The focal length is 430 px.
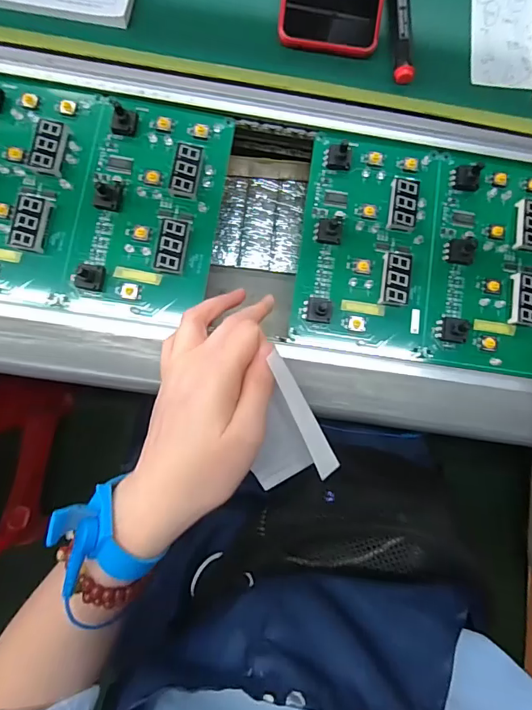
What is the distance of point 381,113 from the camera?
31.9cm

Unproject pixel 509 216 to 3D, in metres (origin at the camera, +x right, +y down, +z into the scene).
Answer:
(0.193, -0.110, 0.325)

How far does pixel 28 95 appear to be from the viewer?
0.313 metres

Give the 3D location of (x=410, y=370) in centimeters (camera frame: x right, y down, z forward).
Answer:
(10.5, 1.0, 31.1)

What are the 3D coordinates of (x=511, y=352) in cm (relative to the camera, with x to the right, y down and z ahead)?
(18.7, -0.3, 32.2)

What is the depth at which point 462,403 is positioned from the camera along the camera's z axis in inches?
12.14

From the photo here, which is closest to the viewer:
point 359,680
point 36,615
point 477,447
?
point 359,680

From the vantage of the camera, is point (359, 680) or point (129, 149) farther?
point (129, 149)

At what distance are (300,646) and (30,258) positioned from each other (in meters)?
0.298

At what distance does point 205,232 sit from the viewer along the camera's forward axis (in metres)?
0.319

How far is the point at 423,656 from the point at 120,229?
32.3 cm

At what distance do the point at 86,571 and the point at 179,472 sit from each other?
0.252 ft

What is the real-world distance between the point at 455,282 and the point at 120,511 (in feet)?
0.895

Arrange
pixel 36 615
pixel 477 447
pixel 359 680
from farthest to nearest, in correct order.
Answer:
pixel 477 447
pixel 36 615
pixel 359 680

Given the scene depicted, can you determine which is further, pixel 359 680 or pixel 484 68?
pixel 484 68

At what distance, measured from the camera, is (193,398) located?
235mm

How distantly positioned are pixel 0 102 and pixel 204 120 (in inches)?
5.84

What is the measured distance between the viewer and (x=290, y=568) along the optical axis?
0.351 meters

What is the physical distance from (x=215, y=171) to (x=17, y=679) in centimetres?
34.8

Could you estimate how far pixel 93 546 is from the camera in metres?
0.236

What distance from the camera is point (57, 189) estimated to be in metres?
0.318

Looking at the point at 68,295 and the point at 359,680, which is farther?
the point at 68,295

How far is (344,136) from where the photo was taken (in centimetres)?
32.7
